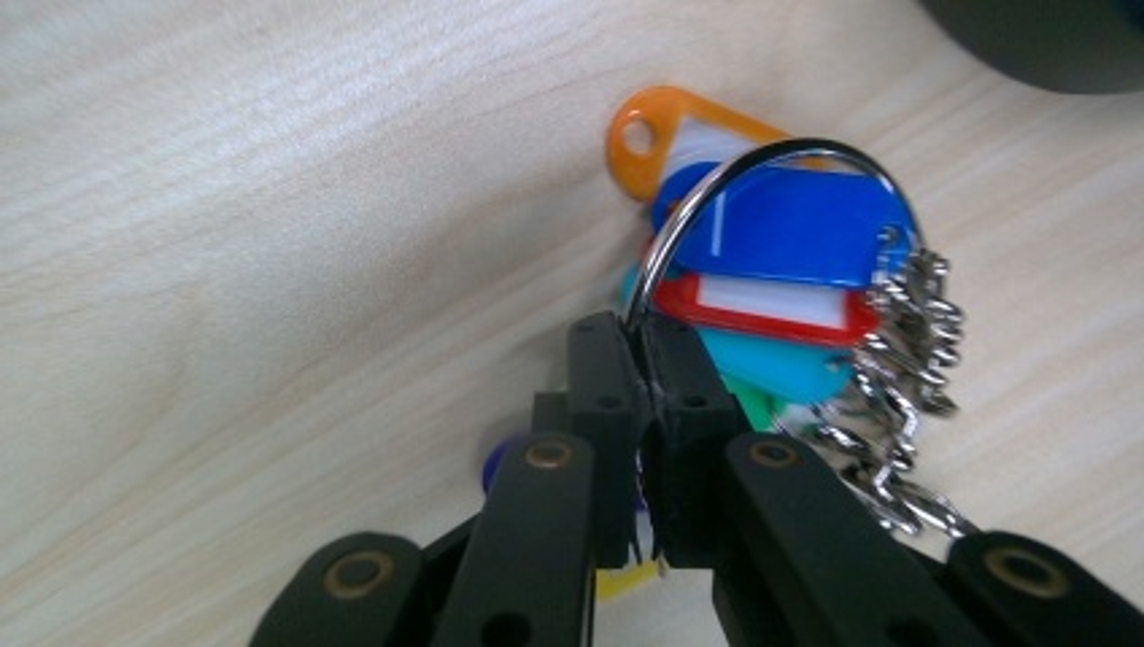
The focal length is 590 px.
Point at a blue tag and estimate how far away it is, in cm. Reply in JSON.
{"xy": [797, 222], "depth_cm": 9.0}
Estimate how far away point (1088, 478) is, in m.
0.165
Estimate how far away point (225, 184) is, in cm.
10.1
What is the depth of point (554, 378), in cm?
12.3
